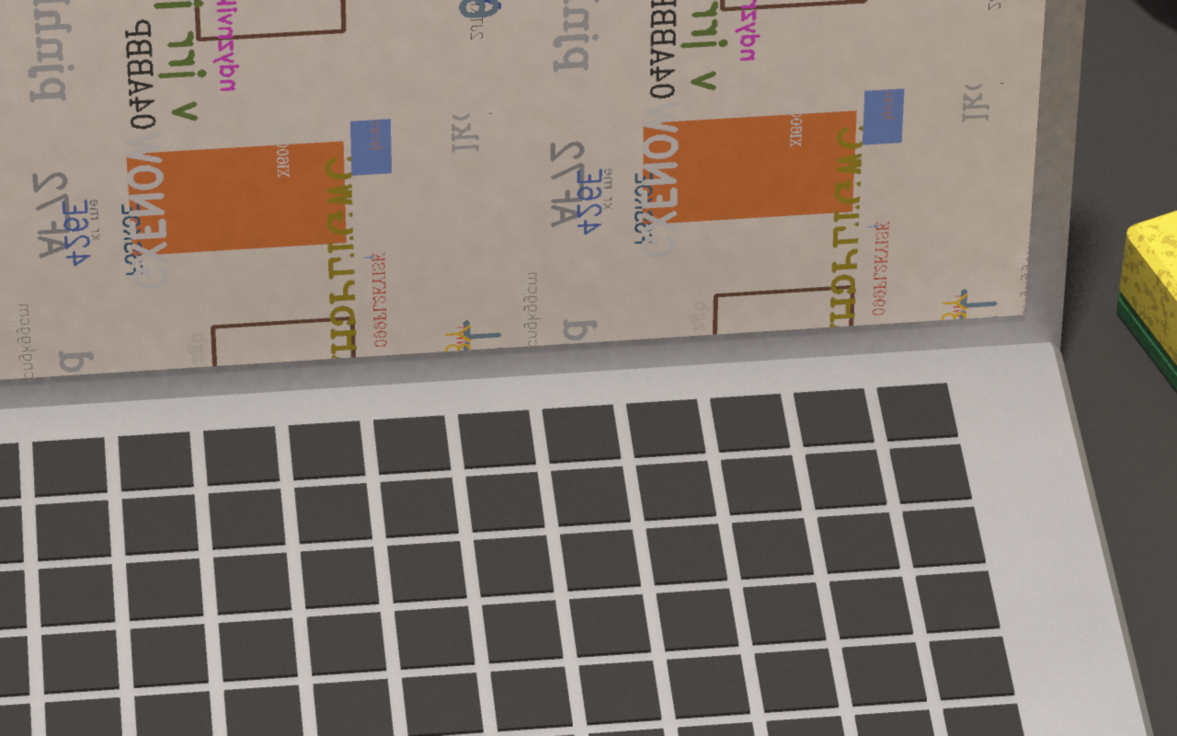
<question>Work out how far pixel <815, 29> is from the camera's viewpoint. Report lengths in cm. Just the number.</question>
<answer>111</answer>
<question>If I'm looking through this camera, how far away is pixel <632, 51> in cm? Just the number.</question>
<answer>111</answer>
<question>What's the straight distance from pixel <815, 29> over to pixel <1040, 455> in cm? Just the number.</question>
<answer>11</answer>
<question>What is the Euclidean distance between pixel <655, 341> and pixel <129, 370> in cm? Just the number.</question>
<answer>12</answer>
